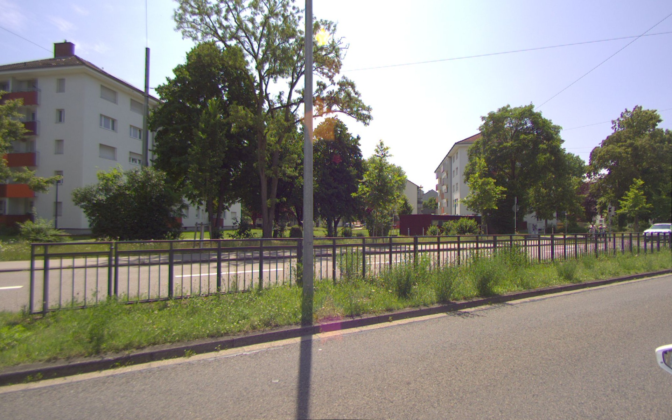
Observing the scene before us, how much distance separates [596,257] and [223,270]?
11.6 meters

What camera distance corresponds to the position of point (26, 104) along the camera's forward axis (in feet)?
105

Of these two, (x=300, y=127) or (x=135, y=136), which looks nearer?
(x=300, y=127)

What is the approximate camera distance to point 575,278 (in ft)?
25.4

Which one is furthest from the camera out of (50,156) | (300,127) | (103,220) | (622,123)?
(622,123)

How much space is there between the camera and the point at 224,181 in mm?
24949

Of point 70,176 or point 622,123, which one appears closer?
point 70,176

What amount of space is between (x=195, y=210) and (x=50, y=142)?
18.3 metres

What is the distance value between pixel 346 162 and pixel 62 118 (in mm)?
25401

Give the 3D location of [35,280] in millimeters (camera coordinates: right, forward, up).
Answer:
(-6750, 7663, -1452)

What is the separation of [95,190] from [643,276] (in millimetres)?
21200

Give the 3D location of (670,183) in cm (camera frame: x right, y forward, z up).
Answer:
(5042, 5238, 418)

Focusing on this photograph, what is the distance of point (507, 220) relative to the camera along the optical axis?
34.9m

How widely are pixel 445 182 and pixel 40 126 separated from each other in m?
61.1

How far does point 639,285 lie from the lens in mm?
7696

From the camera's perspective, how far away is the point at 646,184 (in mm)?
49295

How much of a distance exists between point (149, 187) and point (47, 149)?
2137 centimetres

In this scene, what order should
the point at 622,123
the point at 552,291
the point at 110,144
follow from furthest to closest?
the point at 622,123
the point at 110,144
the point at 552,291

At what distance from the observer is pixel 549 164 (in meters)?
36.9

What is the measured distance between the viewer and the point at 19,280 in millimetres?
7539

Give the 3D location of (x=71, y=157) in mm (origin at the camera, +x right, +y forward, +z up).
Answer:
(-23439, 30219, 4644)

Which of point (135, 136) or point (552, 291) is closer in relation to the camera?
point (552, 291)

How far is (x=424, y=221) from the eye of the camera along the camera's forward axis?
117 feet
